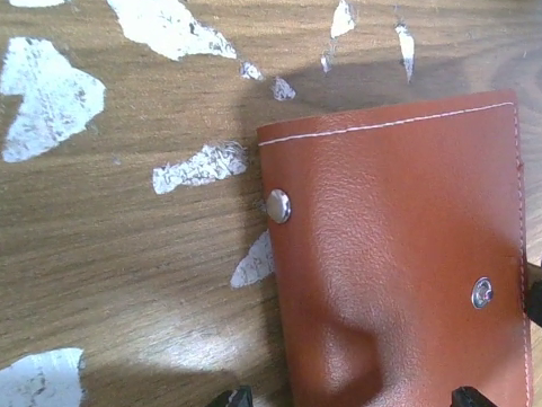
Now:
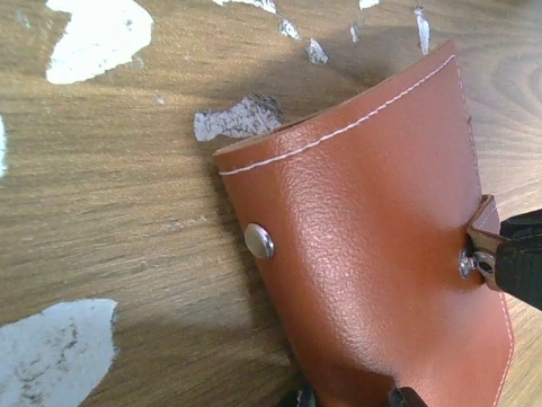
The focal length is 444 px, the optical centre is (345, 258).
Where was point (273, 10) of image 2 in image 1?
[233, 56]
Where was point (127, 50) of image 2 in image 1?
[81, 119]
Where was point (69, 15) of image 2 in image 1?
[20, 97]
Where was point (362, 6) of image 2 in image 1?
[334, 34]
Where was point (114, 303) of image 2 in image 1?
[80, 351]
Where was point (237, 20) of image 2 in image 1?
[194, 72]
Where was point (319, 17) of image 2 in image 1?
[285, 54]
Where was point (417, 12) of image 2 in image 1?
[399, 30]
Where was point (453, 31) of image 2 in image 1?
[443, 41]
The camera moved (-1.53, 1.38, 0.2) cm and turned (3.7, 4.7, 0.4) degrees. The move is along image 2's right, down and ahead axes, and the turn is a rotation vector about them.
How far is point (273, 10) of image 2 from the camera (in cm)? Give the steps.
Same point in image 1: (233, 56)
Lens distortion: small
Corrected for the turn = (233, 56) rotated by (-3.7, -4.7, -0.4) degrees = (196, 86)
Parallax in x = 196 - 273 = -77 px
Pixels from centre = 196 - 345 = -149 px
Depth = (focal length × move right - pixels from centre × move ahead) / parallax = (444 × (-1.53) - (-149) × 0.2) / (-77) = (-679.32 - (-29.8)) / (-77) = -649.52 / (-77) = 8.4 cm
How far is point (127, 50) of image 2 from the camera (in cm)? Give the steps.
Same point in image 1: (81, 119)
Lens distortion: small
Corrected for the turn = (81, 119) rotated by (-3.7, -4.7, -0.4) degrees = (34, 145)
Parallax in y = 145 - 50 = 95 px
Pixels from centre = 145 - 258 = -113 px
Depth = (focal length × move down - pixels from centre × move ahead) / parallax = (444 × 1.38 - (-113) × 0.2) / 95 = (612.72 - (-22.6)) / 95 = 635.32 / 95 = 6.7 cm
